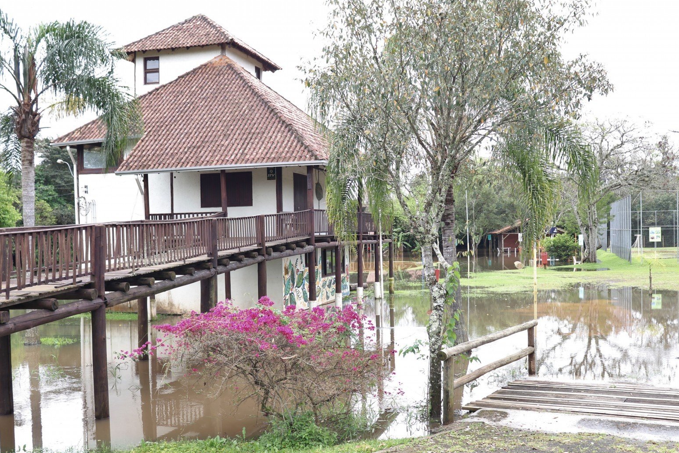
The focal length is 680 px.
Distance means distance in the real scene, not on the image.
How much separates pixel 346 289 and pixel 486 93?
18355 mm

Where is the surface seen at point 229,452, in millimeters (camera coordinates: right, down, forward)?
(-1341, 2753, 8311)

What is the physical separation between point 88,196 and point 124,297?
14.3 metres

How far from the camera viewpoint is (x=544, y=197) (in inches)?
507

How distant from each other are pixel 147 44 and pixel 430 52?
19.8 metres

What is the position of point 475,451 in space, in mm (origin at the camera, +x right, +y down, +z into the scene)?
(1380, 2289, 6787)

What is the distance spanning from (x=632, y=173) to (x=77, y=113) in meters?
34.3

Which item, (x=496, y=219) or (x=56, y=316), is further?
(x=496, y=219)

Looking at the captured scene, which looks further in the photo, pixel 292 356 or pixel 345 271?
pixel 345 271

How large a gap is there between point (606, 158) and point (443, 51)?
3492cm

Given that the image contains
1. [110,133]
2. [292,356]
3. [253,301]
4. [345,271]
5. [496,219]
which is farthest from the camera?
[496,219]

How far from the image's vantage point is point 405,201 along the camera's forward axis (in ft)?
40.2

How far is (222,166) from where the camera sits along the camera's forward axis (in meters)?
20.7

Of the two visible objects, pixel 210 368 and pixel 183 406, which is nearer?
pixel 210 368

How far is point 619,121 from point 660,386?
35.3 m

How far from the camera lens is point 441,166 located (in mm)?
10948

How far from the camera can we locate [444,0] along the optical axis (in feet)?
34.6

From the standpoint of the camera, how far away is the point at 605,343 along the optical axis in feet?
53.7

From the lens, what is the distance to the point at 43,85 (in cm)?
1664

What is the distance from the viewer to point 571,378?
41.7 feet

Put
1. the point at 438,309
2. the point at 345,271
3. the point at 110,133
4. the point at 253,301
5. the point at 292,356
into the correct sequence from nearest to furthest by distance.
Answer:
the point at 292,356
the point at 438,309
the point at 110,133
the point at 253,301
the point at 345,271

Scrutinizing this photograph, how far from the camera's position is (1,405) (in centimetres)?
1128

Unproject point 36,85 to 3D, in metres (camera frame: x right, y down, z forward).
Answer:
(-7.17, -3.33, 16.63)
